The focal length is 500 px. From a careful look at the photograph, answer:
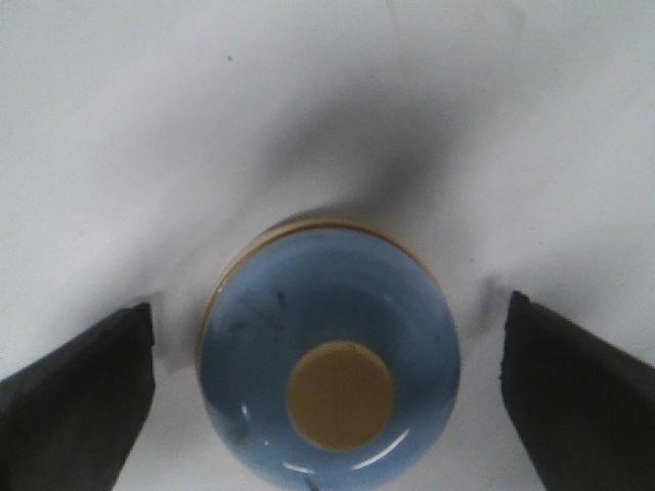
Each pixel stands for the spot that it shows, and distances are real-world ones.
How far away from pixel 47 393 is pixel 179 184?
6.4cm

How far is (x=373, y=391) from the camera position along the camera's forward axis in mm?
92

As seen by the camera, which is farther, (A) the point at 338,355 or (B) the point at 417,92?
(B) the point at 417,92

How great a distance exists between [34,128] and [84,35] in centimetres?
2.7

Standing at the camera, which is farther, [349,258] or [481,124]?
[481,124]

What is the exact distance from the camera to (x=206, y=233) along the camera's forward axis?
5.15 inches

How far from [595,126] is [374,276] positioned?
0.261 ft

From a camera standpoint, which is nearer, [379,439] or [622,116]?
[379,439]

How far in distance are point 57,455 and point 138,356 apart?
0.03 metres

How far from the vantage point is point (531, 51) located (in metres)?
0.14

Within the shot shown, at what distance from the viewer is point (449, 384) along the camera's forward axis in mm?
105

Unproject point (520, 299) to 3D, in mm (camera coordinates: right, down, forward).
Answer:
(45, 18, 118)

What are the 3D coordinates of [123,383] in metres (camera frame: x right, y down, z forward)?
(-0.041, 0.032, 0.101)

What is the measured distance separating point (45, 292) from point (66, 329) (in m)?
0.01

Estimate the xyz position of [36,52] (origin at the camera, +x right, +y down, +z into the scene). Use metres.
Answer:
(-0.074, -0.043, 0.128)

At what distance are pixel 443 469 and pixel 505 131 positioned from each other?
0.09m

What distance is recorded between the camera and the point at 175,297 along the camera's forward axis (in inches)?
5.14

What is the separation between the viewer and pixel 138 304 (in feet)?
0.42

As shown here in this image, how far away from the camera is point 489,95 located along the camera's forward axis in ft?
0.45

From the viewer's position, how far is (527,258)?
0.14 m

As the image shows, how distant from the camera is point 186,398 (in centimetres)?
13.1
